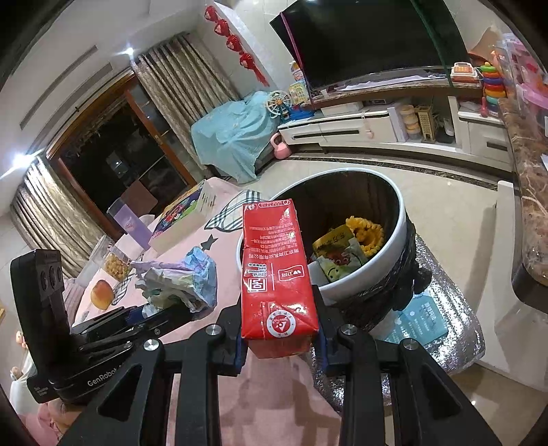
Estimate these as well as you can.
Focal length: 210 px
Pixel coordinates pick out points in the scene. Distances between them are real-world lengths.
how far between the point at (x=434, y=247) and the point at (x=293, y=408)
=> ~73.7 cm
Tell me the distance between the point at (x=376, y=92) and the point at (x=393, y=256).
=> ~114.7 cm
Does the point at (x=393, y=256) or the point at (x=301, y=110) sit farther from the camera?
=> the point at (x=301, y=110)
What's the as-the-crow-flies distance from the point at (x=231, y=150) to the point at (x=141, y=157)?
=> ~227.1 cm
